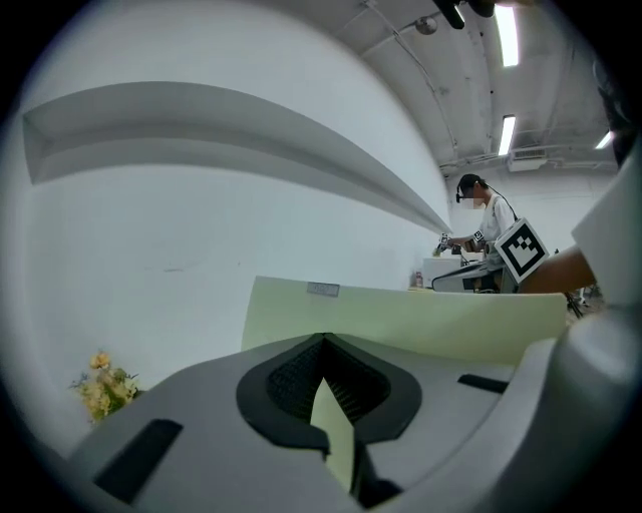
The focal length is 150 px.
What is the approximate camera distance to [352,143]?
1.639 ft

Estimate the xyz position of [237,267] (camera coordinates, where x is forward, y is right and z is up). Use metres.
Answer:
(0.399, -0.242, -0.030)

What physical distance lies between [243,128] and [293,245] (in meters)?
0.433

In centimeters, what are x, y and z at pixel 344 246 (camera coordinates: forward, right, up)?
(68.1, 10.2, 4.3)

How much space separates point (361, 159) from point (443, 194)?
112.57 inches

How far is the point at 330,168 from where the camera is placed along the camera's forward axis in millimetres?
639

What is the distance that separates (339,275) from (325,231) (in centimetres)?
19.8

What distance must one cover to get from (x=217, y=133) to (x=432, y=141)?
339.9 centimetres

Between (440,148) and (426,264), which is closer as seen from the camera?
(426,264)

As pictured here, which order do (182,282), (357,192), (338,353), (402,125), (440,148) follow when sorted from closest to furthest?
(338,353) → (182,282) → (357,192) → (402,125) → (440,148)

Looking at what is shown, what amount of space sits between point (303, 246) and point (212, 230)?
29.8 cm

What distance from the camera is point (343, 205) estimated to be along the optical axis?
2.245 ft

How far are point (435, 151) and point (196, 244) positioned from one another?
392.3 centimetres

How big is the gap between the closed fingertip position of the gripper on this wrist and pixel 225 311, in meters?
0.396

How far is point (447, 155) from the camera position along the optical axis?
7.683ft

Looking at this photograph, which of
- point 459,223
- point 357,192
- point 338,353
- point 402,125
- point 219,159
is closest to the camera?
point 338,353

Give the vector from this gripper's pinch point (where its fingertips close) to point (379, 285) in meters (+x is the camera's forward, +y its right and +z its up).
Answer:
(0.767, 0.341, -0.120)

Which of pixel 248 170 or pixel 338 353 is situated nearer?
pixel 338 353

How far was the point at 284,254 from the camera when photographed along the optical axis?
0.494m

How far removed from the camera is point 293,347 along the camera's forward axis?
0.085m

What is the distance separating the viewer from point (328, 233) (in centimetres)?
62.1

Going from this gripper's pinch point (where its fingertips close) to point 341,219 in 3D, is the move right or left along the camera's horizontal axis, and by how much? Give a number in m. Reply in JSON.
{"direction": "right", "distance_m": 0.080}

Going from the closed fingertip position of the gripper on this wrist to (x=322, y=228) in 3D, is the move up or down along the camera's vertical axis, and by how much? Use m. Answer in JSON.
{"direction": "up", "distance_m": 0.164}

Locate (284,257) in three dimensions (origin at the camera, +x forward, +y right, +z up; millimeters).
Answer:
(494, -125, -2)

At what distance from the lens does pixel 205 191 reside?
34.0 centimetres

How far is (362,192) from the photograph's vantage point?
0.791m

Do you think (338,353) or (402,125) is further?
(402,125)
